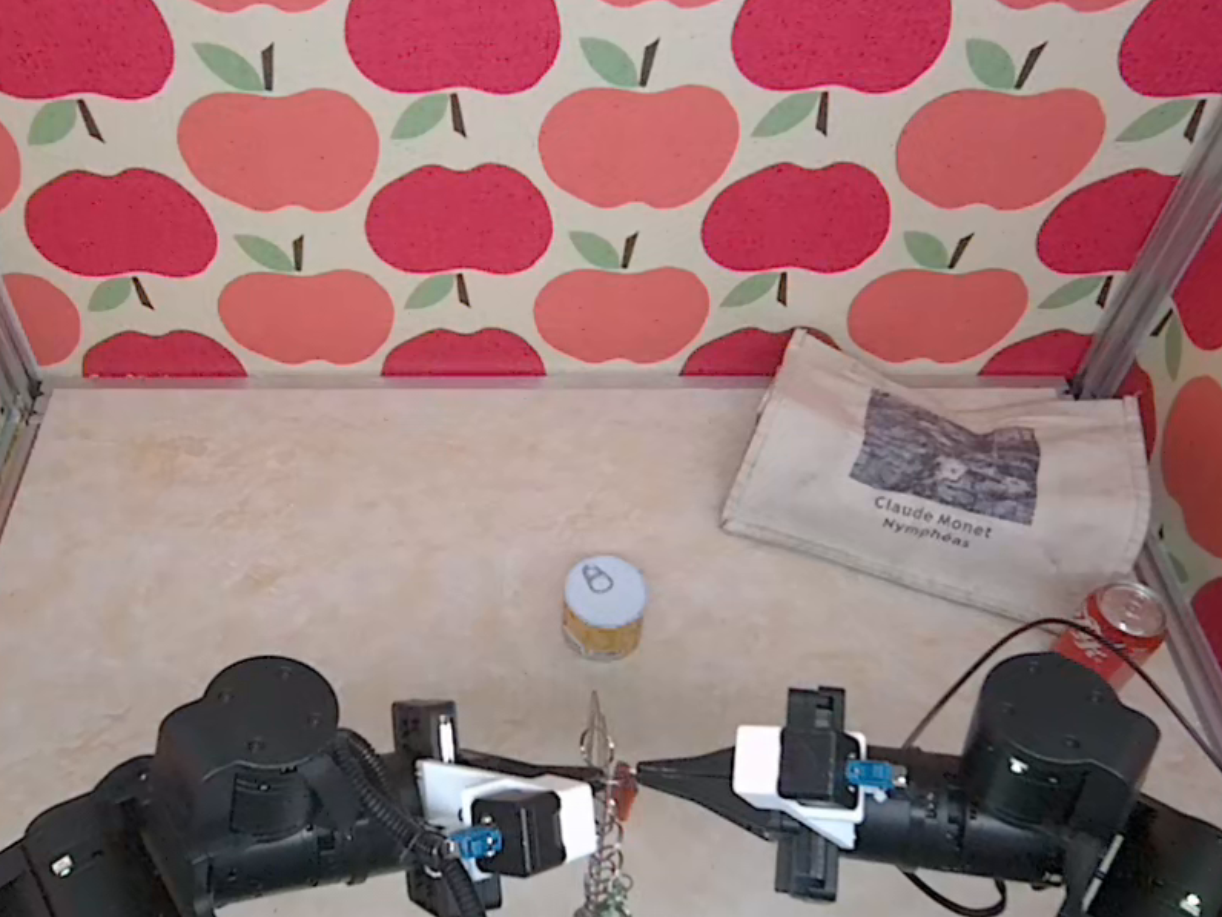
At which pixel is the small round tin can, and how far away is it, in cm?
(605, 598), 99.5 cm
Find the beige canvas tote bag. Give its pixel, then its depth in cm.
(1021, 499), 101.9 cm
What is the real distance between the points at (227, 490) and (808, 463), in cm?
57.9
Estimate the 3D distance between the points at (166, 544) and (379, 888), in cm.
65.4
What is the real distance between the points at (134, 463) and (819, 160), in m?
0.75
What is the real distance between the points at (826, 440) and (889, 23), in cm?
37.3
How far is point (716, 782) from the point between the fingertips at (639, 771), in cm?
4.7
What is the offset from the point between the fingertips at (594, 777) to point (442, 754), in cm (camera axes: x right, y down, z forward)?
-7.7, -2.7, -6.2
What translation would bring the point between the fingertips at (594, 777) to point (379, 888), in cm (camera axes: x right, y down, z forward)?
-10.8, 3.8, -5.8
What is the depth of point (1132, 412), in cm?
111.1
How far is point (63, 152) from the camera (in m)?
1.07
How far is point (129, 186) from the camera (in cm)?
109.9
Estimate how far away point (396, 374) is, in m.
1.28
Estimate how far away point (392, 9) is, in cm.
98.0
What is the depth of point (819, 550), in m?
1.08
